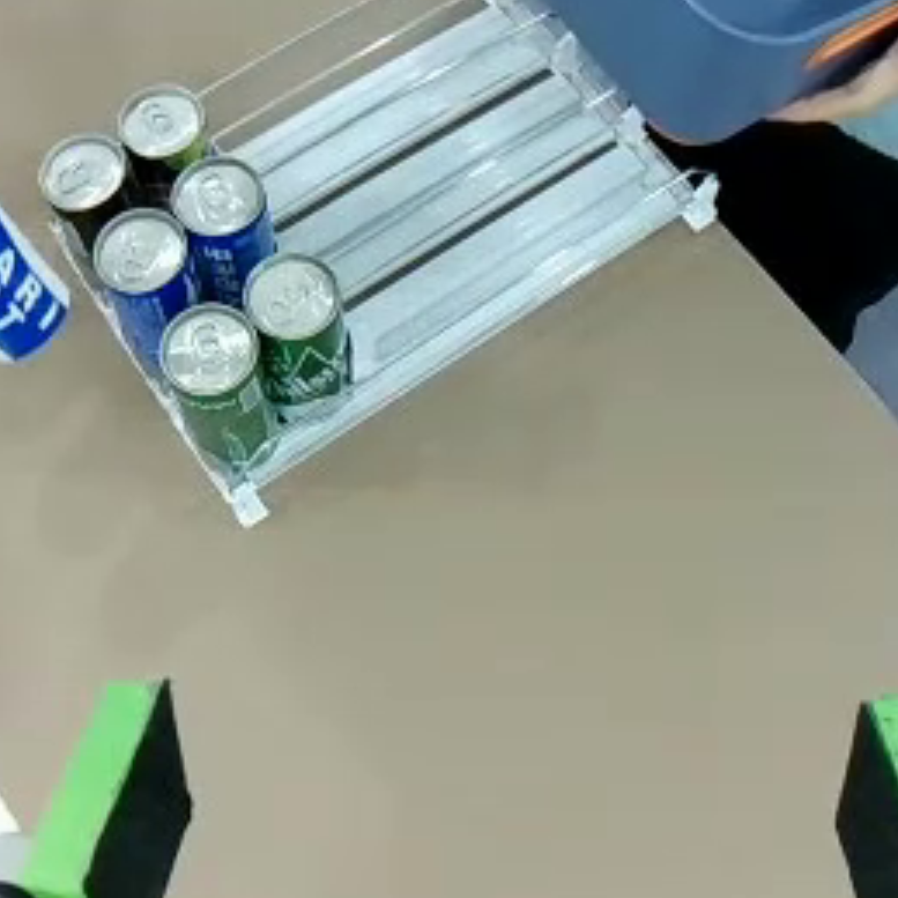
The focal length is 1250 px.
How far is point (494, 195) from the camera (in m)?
0.837
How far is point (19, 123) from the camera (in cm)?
84.9
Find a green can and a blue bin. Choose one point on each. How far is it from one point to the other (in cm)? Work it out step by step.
Green can: pixel (206, 355), depth ≈ 63.4 cm
Blue bin: pixel (653, 8), depth ≈ 54.7 cm
Offset across the image ≈ 27.1 cm
Depth offset = 63.4 - 54.7 = 8.7 cm
Straight-line distance = sqrt(offset across the image^2 + depth offset^2) = sqrt(27.1^2 + 8.7^2) = 28.5 cm
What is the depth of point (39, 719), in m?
0.691
